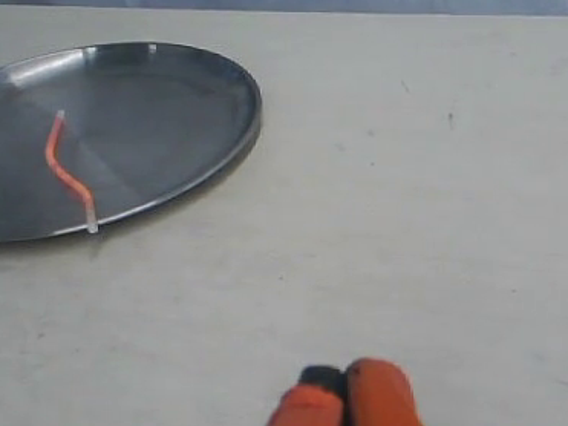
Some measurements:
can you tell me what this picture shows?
a round metal tray with a bent orange stick with pale ends on it sits on a light-coloured table, with orange gripper tips at the bottom edge.
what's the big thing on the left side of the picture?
a round metal tray
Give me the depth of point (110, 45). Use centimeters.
64.2
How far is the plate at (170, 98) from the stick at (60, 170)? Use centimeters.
11.0
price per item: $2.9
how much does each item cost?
each item costs $2.9.
